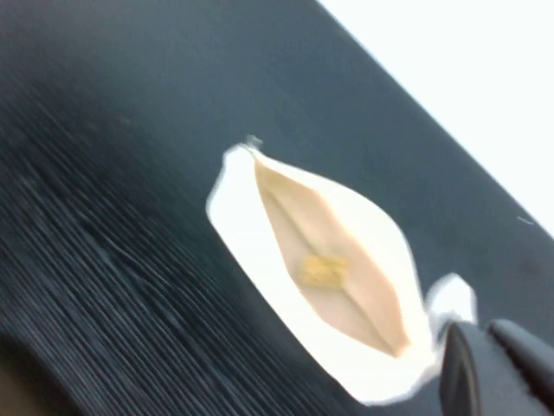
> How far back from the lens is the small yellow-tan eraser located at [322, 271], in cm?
Close to 43.5cm.
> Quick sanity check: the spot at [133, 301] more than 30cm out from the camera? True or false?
True
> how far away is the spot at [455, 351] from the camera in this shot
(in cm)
About 10.9cm.
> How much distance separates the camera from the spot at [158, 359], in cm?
Looks like 40.5cm.
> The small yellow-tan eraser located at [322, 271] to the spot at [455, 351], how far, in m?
Estimated: 0.327m.
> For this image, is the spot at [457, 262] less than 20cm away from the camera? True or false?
False
